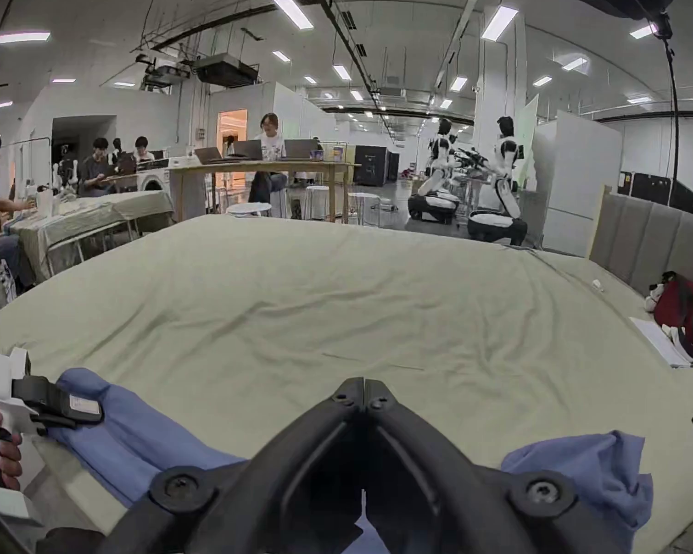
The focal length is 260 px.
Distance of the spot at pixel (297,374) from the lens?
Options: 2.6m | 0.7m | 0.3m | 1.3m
0.3m
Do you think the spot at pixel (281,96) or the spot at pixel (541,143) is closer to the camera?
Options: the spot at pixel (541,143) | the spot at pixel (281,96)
the spot at pixel (541,143)
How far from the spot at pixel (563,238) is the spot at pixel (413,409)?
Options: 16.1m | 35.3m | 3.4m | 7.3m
3.4m
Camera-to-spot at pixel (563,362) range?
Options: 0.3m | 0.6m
0.3m
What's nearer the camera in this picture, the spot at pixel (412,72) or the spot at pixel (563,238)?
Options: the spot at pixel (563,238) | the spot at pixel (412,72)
the spot at pixel (563,238)
